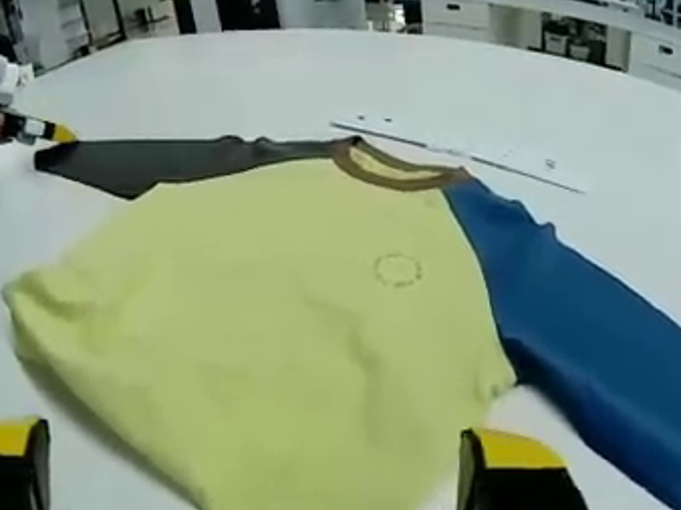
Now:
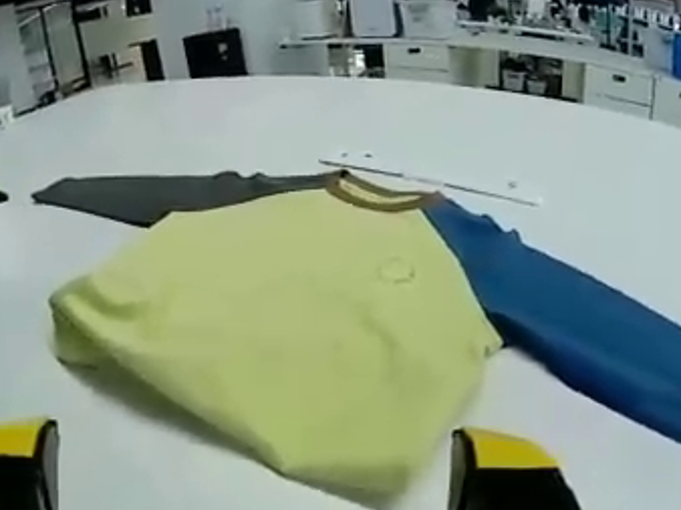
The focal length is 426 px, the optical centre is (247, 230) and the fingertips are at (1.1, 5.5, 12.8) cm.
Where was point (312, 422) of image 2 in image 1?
[265, 467]
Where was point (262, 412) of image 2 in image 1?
[207, 450]
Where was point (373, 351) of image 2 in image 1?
[356, 379]
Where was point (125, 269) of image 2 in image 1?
[85, 255]
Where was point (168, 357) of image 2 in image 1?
[107, 372]
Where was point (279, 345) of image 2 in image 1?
[237, 364]
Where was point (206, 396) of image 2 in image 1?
[142, 425]
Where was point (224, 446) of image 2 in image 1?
[165, 486]
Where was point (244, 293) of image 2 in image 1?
[212, 290]
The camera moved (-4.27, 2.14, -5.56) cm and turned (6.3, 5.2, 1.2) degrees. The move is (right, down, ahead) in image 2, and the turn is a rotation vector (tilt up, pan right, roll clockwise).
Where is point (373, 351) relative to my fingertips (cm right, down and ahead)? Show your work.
Match in image 1: (356, 379)
Lens distortion: small
Without the rotation = (356, 379) rotated by (-6.3, -5.2, -1.2) degrees = (323, 428)
Shift in y = 428 - 351 = 77 px
Pixels from centre = 428 - 230 = 198 px
Depth = (focal length * move down - pixels from centre * move ahead) / shift = (426 * 2.14 - 198 * (-5.56)) / 77 = (911.64 - (-1100.88)) / 77 = 2012.52 / 77 = 26.1 cm
Right of the camera ~ 8.2 cm
Down from the camera ~ 7.9 cm
From the fingertips = (right, down, depth) - fingertips = (8.2, 7.9, 26.1) - (1.1, 5.5, 12.8) = (7.1, 2.4, 13.3) cm
Would the fingertips close on that exact spot? no
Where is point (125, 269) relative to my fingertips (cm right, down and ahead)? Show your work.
Match in image 1: (85, 255)
Lens distortion: small
Without the rotation = (85, 255) rotated by (-6.3, -5.2, -1.2) degrees = (38, 309)
Shift in x = 38 - 125 = -87 px
Pixels from centre = 38 - 247 = -209 px
Depth = (focal length * move right - pixels from centre * move ahead) / shift = (426 * (-4.27) - (-209) * (-5.56)) / (-87) = (-1819.02 - 1162.04) / (-87) = -2981.06 / (-87) = 34.3 cm
Right of the camera ~ -10.1 cm
Down from the camera ~ 3.2 cm
From the fingertips = (right, down, depth) - fingertips = (-10.1, 3.2, 34.3) - (1.1, 5.5, 12.8) = (-11.2, -2.3, 21.5) cm
Would the fingertips close on that exact spot? no
